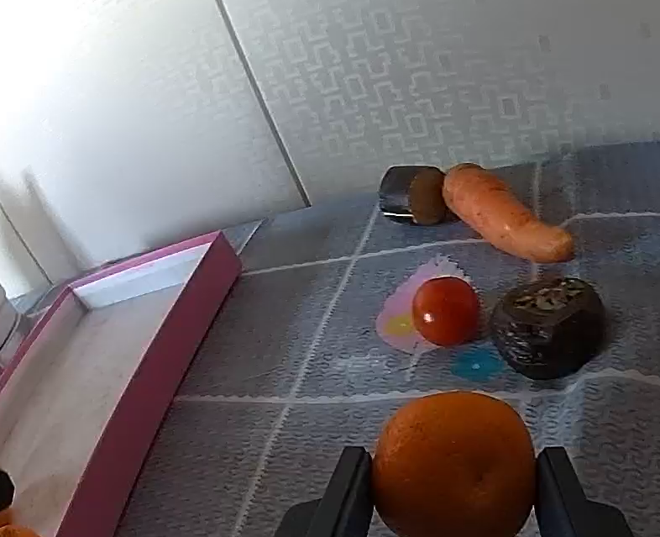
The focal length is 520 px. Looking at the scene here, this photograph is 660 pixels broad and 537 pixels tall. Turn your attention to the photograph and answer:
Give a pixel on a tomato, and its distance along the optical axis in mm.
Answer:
(445,309), 200 mm

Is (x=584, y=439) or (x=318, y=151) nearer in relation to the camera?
(x=584, y=439)

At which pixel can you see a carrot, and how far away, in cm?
(506, 213), 23.3 cm

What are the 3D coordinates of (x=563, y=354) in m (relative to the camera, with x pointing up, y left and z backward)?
(-0.029, -0.080, -0.163)

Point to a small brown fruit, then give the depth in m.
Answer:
(428, 196), 0.277 m

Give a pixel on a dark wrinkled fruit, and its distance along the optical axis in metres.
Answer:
(550,326), 0.165 metres

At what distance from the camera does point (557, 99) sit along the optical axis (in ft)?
0.94

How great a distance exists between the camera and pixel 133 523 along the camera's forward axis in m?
0.20

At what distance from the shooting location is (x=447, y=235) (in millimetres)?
277

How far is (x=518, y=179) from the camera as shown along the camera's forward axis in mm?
296

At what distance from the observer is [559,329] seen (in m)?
0.16

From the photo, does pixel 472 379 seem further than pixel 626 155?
No

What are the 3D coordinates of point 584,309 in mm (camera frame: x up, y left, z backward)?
(-14, -89, -164)

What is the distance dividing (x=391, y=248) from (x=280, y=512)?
0.16m

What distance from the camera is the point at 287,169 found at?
386 mm

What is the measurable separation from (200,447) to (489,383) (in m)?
0.13

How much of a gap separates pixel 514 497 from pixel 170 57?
1.219ft

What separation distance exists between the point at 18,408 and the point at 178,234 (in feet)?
0.69

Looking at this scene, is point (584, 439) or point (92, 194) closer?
point (584, 439)

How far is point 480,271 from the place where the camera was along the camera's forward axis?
24.0 centimetres

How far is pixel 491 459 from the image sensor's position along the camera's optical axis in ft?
0.32

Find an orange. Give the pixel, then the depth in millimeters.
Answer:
[453, 473], 97 millimeters
